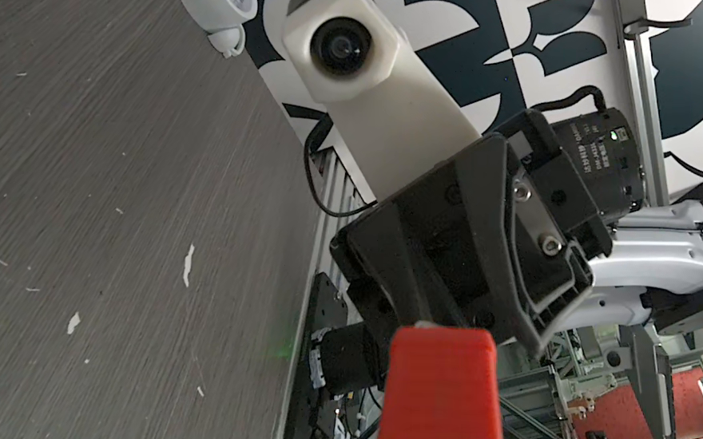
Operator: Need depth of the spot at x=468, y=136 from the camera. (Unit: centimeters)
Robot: 20.7 centimeters
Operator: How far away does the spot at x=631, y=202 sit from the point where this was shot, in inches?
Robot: 10.2 inches
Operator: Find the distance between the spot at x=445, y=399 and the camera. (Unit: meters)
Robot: 0.089 meters
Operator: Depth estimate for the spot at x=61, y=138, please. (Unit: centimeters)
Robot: 37.0 centimeters
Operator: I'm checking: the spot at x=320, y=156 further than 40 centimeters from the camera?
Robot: yes
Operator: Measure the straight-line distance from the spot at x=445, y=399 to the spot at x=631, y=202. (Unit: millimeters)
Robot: 216 millimeters
